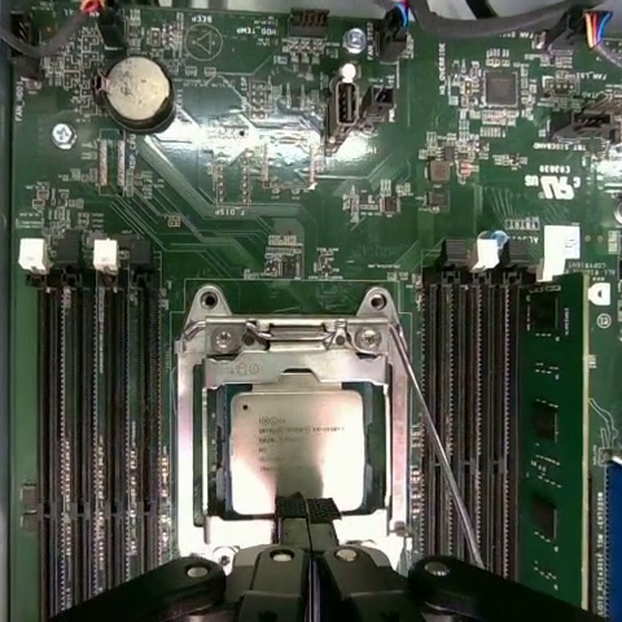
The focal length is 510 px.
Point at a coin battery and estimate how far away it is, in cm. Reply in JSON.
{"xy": [135, 91], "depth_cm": 15.9}
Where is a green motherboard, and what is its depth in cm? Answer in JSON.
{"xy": [249, 169], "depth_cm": 16.8}
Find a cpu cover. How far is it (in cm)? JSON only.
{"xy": [196, 439], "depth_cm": 16.5}
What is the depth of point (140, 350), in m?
0.162
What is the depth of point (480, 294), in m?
0.170
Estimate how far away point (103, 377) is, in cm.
16.1
